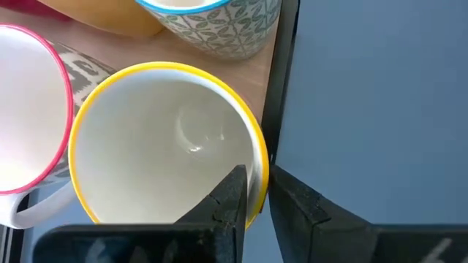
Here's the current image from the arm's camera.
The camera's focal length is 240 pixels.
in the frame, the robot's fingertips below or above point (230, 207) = above
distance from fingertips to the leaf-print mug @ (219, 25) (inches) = 3
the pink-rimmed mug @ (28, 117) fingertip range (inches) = 5
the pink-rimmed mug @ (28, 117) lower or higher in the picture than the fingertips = higher
